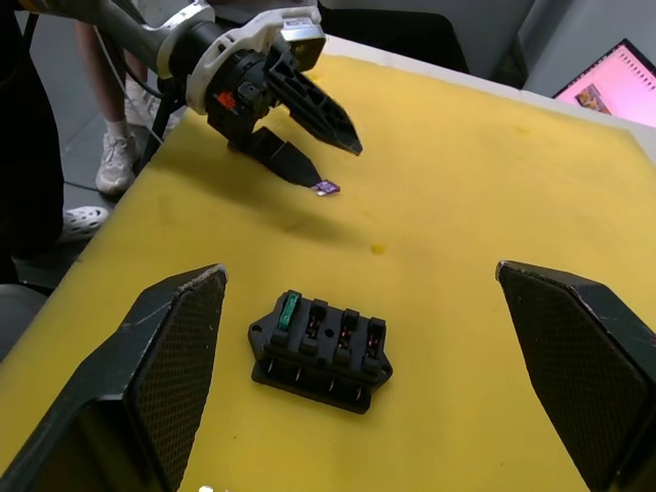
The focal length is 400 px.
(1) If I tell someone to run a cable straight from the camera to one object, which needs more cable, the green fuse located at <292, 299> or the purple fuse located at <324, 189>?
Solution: the purple fuse
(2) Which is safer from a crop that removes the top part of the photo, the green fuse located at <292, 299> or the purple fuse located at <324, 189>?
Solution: the green fuse
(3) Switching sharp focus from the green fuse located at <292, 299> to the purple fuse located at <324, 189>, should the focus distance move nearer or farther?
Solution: farther
